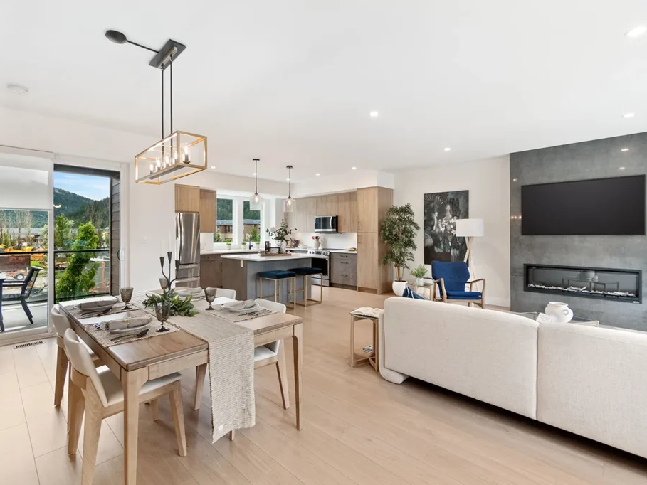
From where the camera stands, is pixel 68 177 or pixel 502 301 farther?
pixel 502 301

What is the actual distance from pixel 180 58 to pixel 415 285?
18.7 ft

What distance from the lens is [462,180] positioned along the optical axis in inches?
251

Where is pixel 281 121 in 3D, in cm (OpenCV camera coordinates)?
(-51, -149, 399)

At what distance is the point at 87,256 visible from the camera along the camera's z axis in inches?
182

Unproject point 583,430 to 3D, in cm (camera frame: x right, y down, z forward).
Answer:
(157, 114, 197)

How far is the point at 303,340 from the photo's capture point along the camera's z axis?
3951mm

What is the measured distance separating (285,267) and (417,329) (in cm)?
365

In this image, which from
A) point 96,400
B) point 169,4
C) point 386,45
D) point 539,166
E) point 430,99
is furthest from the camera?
point 539,166

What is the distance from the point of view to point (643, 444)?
1.79 meters

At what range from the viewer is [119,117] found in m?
3.90

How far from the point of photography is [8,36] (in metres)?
2.28

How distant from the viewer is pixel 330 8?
1996 mm

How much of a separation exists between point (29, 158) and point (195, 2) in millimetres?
3499

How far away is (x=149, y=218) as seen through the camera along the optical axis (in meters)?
4.85

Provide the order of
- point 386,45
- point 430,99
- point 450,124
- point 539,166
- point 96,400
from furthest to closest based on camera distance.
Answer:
point 539,166 → point 450,124 → point 430,99 → point 386,45 → point 96,400

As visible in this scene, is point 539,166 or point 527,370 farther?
point 539,166

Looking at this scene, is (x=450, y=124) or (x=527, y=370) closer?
(x=527, y=370)

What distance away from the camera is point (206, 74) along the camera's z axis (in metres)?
2.82

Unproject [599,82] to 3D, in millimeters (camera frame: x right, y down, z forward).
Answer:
(2490, -1441, 2945)

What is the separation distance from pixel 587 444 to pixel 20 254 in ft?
19.2

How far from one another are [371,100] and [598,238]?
4078 mm

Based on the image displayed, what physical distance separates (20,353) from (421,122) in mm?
5290
